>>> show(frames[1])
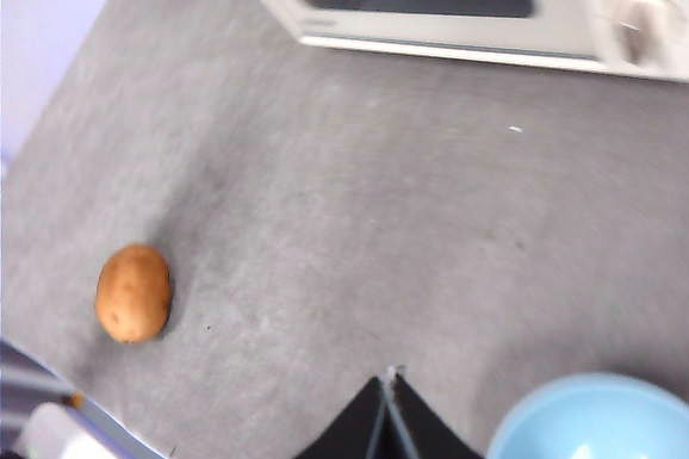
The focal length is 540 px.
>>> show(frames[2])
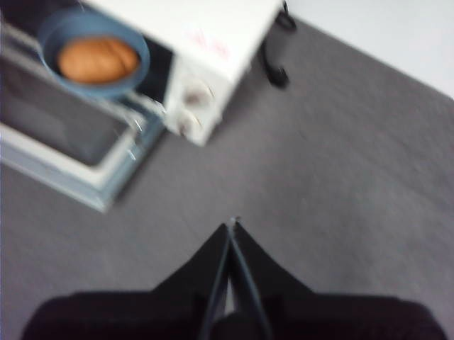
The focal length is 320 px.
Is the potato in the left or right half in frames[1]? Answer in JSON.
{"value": "left"}
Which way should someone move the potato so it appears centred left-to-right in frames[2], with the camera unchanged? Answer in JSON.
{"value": "right"}
